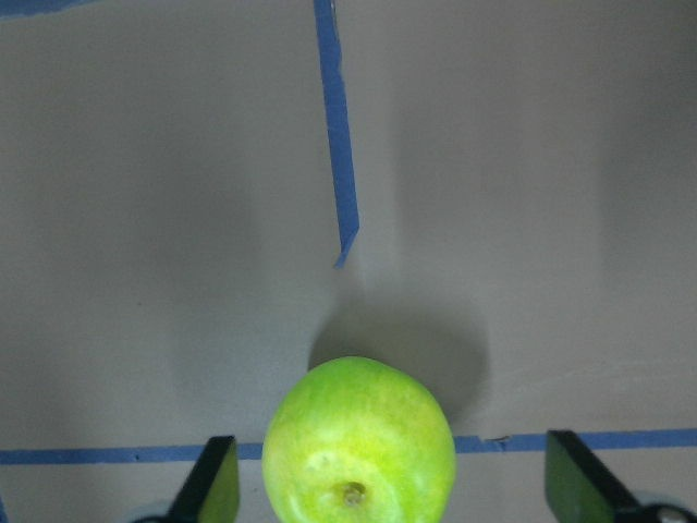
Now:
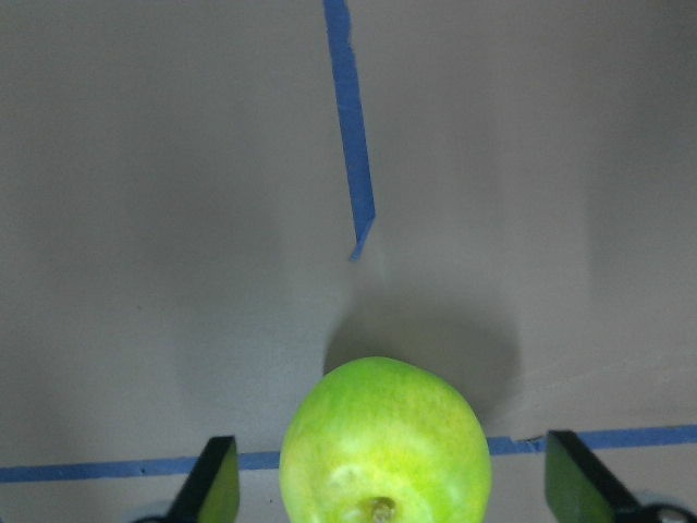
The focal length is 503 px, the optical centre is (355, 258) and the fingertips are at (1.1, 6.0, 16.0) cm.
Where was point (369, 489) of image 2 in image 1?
[342, 474]
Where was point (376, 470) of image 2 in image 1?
[348, 456]
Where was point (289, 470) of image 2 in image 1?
[270, 455]
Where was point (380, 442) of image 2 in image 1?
[353, 432]
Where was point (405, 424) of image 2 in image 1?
[376, 416]
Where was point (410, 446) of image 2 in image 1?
[379, 436]
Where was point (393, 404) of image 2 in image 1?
[366, 398]
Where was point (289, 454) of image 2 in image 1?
[271, 441]
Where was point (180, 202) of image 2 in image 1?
[178, 204]
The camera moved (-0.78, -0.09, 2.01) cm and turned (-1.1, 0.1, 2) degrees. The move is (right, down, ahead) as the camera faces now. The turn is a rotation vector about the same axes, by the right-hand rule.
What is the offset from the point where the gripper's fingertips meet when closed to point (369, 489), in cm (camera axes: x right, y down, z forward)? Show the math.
Same point in image 1: (342, 474)
Lens distortion: small
With the camera's turn undone = (342, 474) rotated by (1.1, -0.1, -2) degrees = (349, 463)
Disparity in y = 463 - 489 = -26 px
Pixels from centre = 463 - 258 = 205 px
Depth = (focal length * move down - pixels from centre * move ahead) / disparity = (503 * (-0.09) - 205 * 2.01) / (-26) = (-45.27 - 412.05) / (-26) = -457.32 / (-26) = 17.6 cm
Right of the camera = (x - centre x) * depth / focal length = (369 - 355) * 17.6 / 503 = 0.5 cm
Down from the camera = (y - centre y) * depth / focal length = (489 - 258) * 17.6 / 503 = 8.1 cm
From the fingertips = (right, down, depth) - fingertips = (0.5, 8.1, 17.6) - (1.1, 6.0, 16.0) = (-0.6, 2.1, 1.6) cm
Between the fingers? no
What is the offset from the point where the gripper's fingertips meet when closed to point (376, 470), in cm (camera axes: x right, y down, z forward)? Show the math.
Same point in image 1: (348, 456)
Lens distortion: small
With the camera's turn undone = (348, 456) rotated by (1.1, -0.1, -2) degrees = (354, 445)
Disparity in y = 445 - 470 = -25 px
Pixels from centre = 445 - 258 = 187 px
Depth = (focal length * move down - pixels from centre * move ahead) / disparity = (503 * (-0.09) - 187 * 2.01) / (-25) = (-45.27 - 375.87) / (-25) = -421.14 / (-25) = 16.8 cm
Right of the camera = (x - centre x) * depth / focal length = (376 - 355) * 16.8 / 503 = 0.7 cm
Down from the camera = (y - centre y) * depth / focal length = (470 - 258) * 16.8 / 503 = 7.1 cm
From the fingertips = (right, down, depth) - fingertips = (0.7, 7.1, 16.8) - (1.1, 6.0, 16.0) = (-0.4, 1.1, 0.8) cm
Between the fingers? maybe
